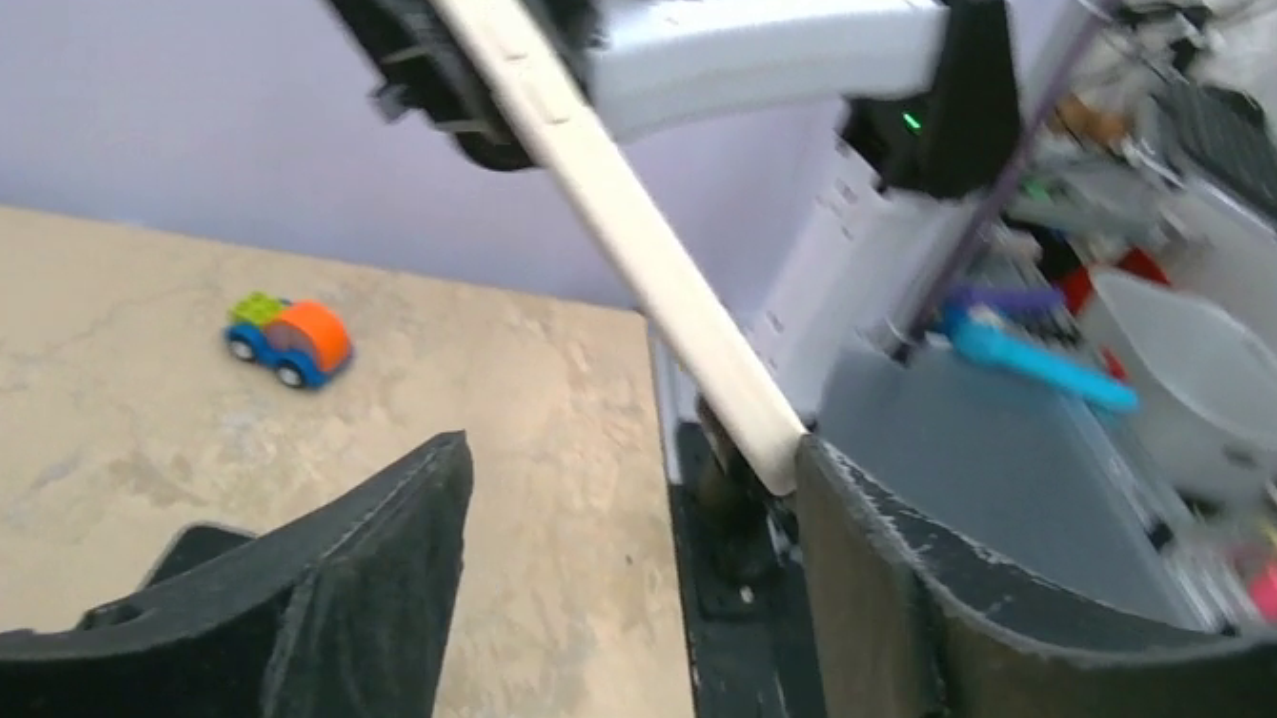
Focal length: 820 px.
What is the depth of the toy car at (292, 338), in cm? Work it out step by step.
Physical size ≈ 10.0 cm
Opposite edges: (235, 306), (343, 367)
Size in pixels = sqrt((343 - 235)^2 + (367 - 306)^2) = 124 px
Distance = focal length * physical size / size in pixels = 820 * 10.0 / 124 = 66.1 cm
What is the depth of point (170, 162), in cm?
75.5
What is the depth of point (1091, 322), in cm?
116.6
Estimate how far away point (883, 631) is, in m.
0.093
